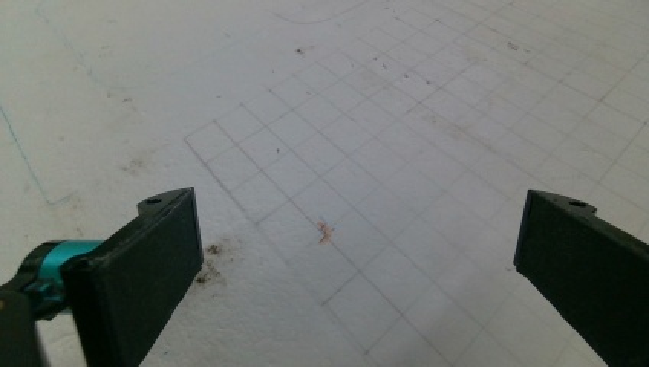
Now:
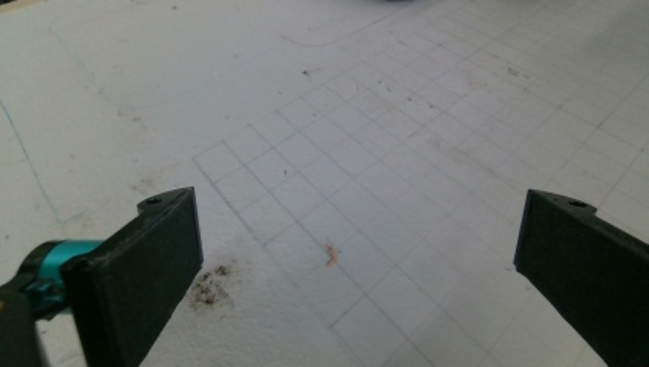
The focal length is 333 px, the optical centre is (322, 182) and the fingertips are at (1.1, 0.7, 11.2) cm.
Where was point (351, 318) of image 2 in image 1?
[344, 295]
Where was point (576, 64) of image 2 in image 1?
[578, 38]
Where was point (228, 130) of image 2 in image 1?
[220, 110]
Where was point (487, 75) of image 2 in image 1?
[486, 50]
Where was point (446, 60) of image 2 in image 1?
[443, 35]
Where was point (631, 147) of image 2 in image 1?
[634, 121]
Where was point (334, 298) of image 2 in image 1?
[327, 276]
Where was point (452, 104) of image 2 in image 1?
[449, 80]
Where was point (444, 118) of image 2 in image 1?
[441, 94]
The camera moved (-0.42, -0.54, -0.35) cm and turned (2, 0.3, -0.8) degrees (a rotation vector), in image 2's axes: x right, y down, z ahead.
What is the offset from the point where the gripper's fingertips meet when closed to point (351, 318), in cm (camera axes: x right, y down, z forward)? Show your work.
Match in image 1: (344, 295)
Lens distortion: small
With the camera's turn undone = (344, 295) rotated by (-2, -0.3, 0.8) degrees = (341, 308)
Parallax in x = 341 - 351 = -10 px
Pixels from centre = 341 - 322 = 19 px
Depth = (focal length * move right - pixels from centre * move ahead) / parallax = (333 * (-0.42) - 19 * (-0.35)) / (-10) = (-139.86 - (-6.65)) / (-10) = -133.21 / (-10) = 13.3 cm
Right of the camera = (x - centre x) * depth / focal length = (351 - 322) * 13.3 / 333 = 1.2 cm
Down from the camera = (y - centre y) * depth / focal length = (318 - 182) * 13.3 / 333 = 5.4 cm
From the fingertips = (right, down, depth) - fingertips = (1.2, 5.4, 13.3) - (1.1, 0.7, 11.2) = (0.1, 4.7, 2.1) cm
If I closed now, would that point be between the fingertips? no
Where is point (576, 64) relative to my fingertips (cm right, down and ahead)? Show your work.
Match in image 1: (578, 38)
Lens distortion: small
With the camera's turn undone = (578, 38) rotated by (-2, -0.3, 0.8) degrees = (574, 56)
Parallax in y = 56 - 64 = -8 px, too small to triangulate
Depth ≈ 24.1 cm
Right of the camera ≈ 18.6 cm
Down from the camera ≈ -8.7 cm
From the fingertips = (right, down, depth) - fingertips = (18.6, -8.7, 24.1) - (1.1, 0.7, 11.2) = (17.5, -9.4, 12.9) cm
If I closed now, would that point be between the fingertips? no
